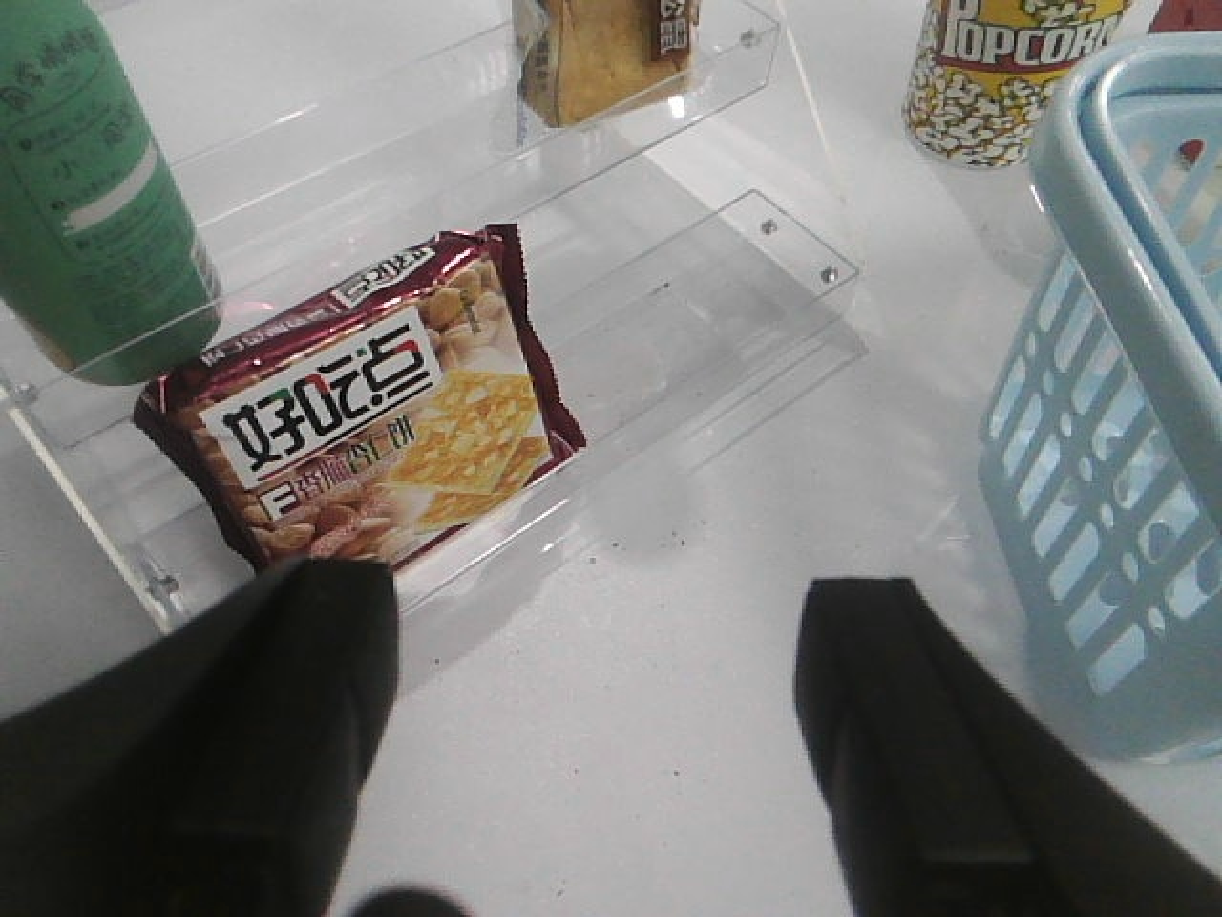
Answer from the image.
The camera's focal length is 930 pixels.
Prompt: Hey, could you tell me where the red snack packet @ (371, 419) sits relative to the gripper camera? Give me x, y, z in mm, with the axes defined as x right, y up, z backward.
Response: (-87, -1, -340)

